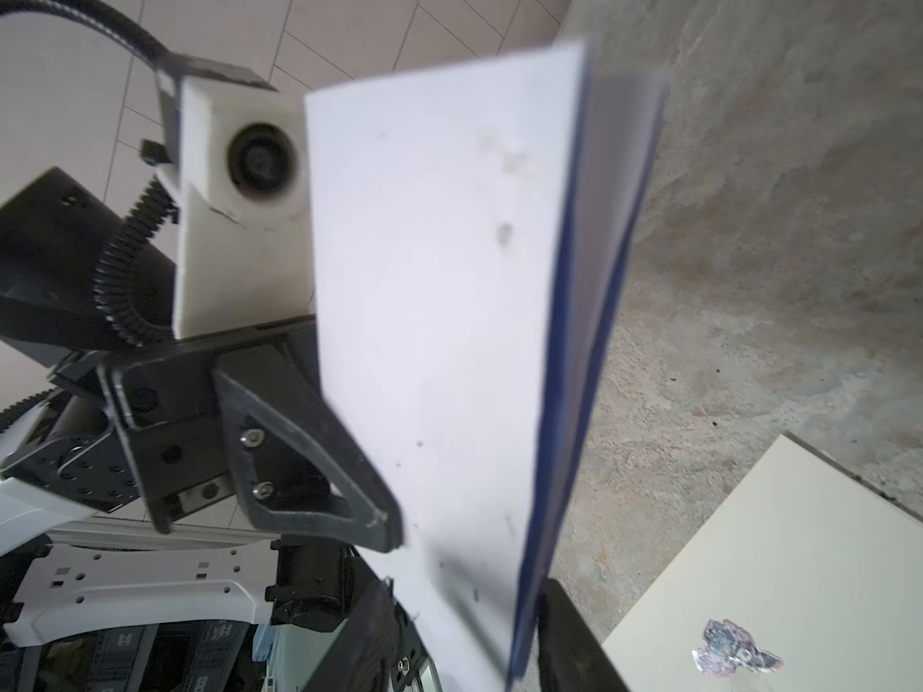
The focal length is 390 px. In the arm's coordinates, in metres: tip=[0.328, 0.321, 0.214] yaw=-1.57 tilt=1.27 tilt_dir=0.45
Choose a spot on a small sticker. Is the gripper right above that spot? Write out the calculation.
Small sticker: pixel (728, 650)
Spot straight below the gripper: (457, 604)
Offset right in the picture ~ -0.027 m, ignoring height (the point only appears right of the landing spot because of the viewpoint)
Offset up in the picture ~ -0.010 m
Picture right, in the arm's axes = (cos(yaw), sin(yaw)) = (cos(-1.57), sin(-1.57)) = (0.001, -1.000)
Picture up, in the arm's axes = (-sin(yaw), cos(yaw)) = (1.000, 0.001)
Move = offset right * picture right + offset up * picture up = -0.027 * (0.001, -1.000) + (-0.010) * (1.000, 0.001) = (-0.010, 0.027) m
New position = tip + move = (0.328, 0.321) + (-0.010, 0.027) = (0.318, 0.348) m
Distance to move = sqrt((-0.010)**2 + 0.027**2) = 0.029 m
Lined up (within 0.02 m)? 0.029 >= 0.02, so no
